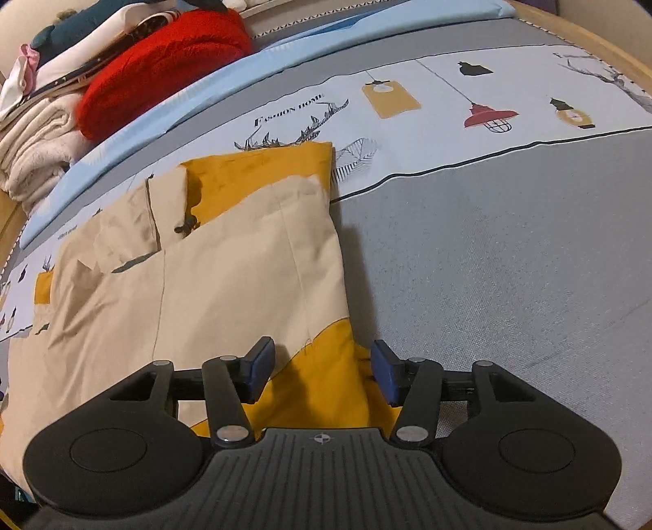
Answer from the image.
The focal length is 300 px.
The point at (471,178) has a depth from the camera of 9.9 in.
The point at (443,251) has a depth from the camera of 8.7 in.
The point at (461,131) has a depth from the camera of 11.4 in.
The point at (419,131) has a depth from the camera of 12.2 in.
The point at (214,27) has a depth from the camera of 22.9 in.
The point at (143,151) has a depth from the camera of 24.2 in.
